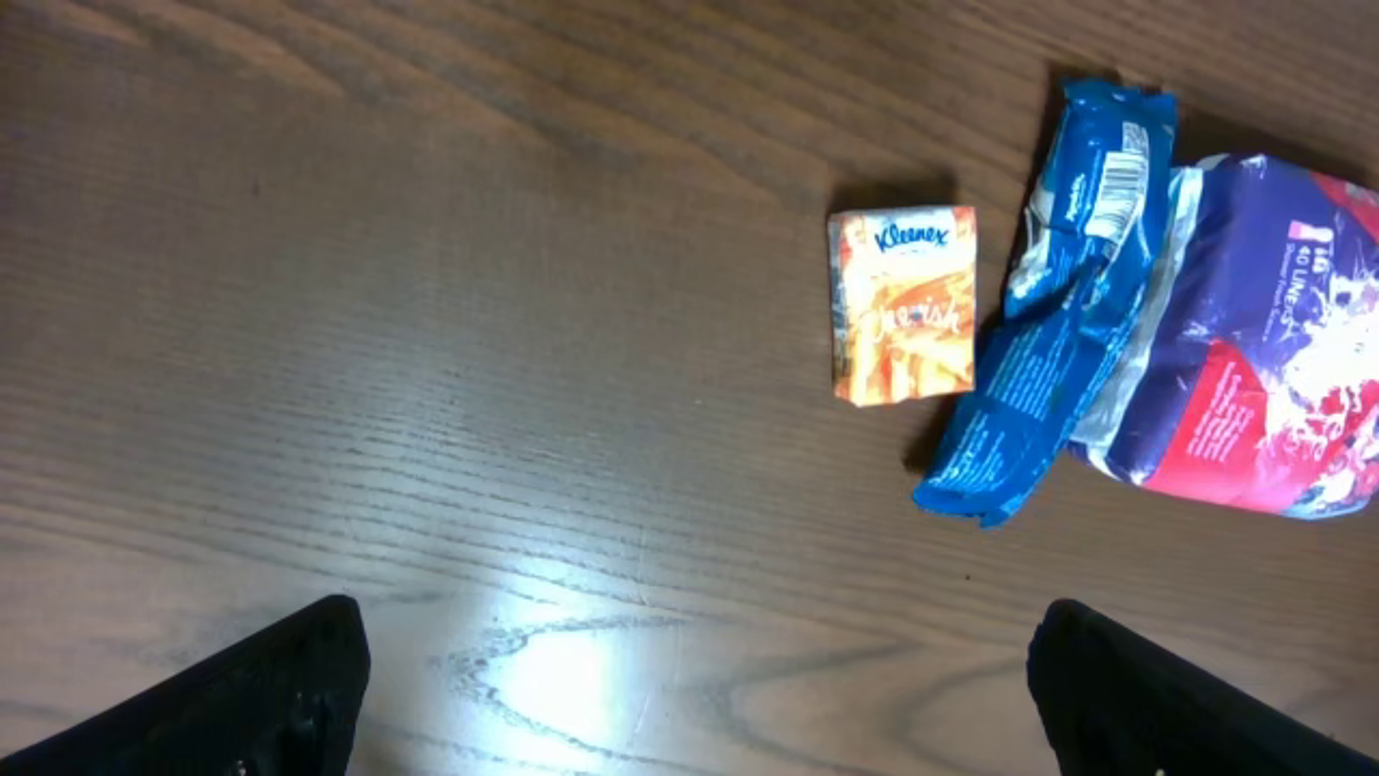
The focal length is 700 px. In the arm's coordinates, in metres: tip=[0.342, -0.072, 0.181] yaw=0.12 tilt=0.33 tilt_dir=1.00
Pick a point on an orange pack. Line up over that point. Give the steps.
Orange pack: at (901, 251)
Spot straight below the gripper: (589, 379)
Gap right in the image ≈ 0.113 m
Gap up in the image ≈ 0.052 m
Image right, in the arm's axes = (cos(yaw), sin(yaw)) = (cos(0.12), sin(0.12)) = (0.993, 0.120)
Image up, in the arm's axes = (-sin(yaw), cos(yaw)) = (-0.120, 0.993)
Move = gap right × image right + gap up × image up = 0.113 × (0.993, 0.120) + 0.052 × (-0.120, 0.993) = (0.106, 0.065) m
Goal = tip + move = (0.342, -0.072) + (0.106, 0.065) = (0.448, -0.007) m
Distance to move = √(0.106² + 0.065²) = 0.124 m
Lined up already (within 0.02 m)? 0.124 ≥ 0.02, so no
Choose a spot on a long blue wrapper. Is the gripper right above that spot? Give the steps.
Long blue wrapper: at (1099, 203)
Spot straight below the gripper: (589, 379)
Gap right in the image ≈ 0.194 m
Gap up in the image ≈ 0.070 m
Image right, in the arm's axes = (cos(yaw), sin(yaw)) = (cos(0.12), sin(0.12)) = (0.993, 0.120)
Image up, in the arm's axes = (-sin(yaw), cos(yaw)) = (-0.120, 0.993)
Move = gap right × image right + gap up × image up = 0.194 × (0.993, 0.120) + 0.070 × (-0.120, 0.993) = (0.184, 0.093) m
Goal = tip + move = (0.342, -0.072) + (0.184, 0.093) = (0.526, 0.021) m
Distance to move = √(0.184² + 0.093²) = 0.206 m
Lined up (within 0.02 m)? 0.206 ≥ 0.02, so no
